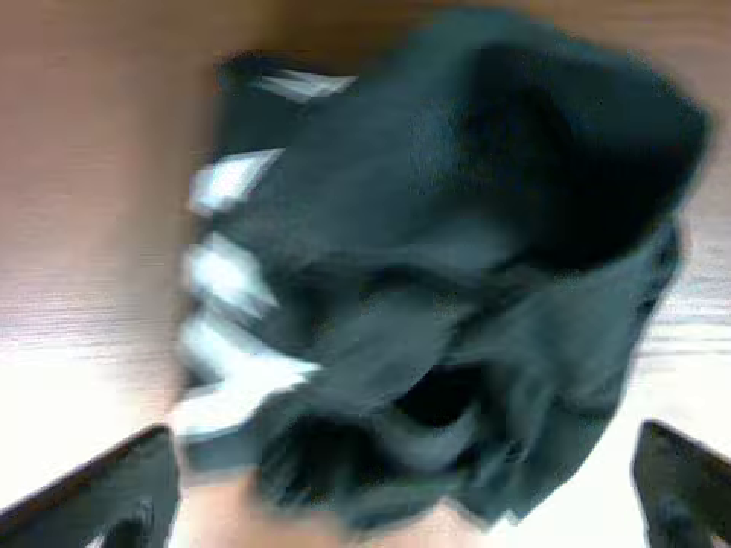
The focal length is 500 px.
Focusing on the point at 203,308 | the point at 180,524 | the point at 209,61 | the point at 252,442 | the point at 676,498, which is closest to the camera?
the point at 676,498

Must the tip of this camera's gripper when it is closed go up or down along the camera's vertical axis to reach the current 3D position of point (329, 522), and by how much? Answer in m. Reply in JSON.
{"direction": "down", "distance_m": 0.122}

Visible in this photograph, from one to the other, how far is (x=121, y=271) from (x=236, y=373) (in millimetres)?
72

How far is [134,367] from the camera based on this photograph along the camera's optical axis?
257 mm

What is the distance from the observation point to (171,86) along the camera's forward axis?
0.205 m

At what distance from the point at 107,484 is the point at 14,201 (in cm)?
19.1

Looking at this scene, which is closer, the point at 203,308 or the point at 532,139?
the point at 532,139

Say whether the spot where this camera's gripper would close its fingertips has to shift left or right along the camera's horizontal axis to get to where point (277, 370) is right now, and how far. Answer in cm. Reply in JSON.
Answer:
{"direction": "left", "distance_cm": 5.0}

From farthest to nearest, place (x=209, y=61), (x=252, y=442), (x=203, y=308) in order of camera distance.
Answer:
1. (x=252, y=442)
2. (x=203, y=308)
3. (x=209, y=61)

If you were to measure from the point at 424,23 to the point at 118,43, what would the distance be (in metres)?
0.119

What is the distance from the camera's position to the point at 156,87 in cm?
20.5

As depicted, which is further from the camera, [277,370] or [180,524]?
[180,524]

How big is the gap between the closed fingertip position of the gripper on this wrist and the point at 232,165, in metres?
0.157

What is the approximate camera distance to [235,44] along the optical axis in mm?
200

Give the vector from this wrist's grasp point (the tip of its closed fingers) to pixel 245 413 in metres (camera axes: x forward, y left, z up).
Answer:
(0.165, 0.069, -0.038)

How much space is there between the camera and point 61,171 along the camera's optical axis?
0.216m

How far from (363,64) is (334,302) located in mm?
101

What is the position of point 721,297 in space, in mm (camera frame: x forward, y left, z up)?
(259, -200, -13)

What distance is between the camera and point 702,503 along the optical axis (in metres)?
0.069

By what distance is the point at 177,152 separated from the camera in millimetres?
216

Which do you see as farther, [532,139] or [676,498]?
[532,139]

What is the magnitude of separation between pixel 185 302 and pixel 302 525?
0.165 m

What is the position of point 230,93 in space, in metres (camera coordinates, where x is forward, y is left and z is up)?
(0.205, 0.054, 0.073)

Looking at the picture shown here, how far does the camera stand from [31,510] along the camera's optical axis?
0.218 feet

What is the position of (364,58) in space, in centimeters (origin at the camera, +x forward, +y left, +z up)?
(20.3, 0.0, 8.8)

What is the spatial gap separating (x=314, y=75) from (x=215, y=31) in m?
0.040

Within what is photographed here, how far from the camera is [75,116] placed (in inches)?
8.19
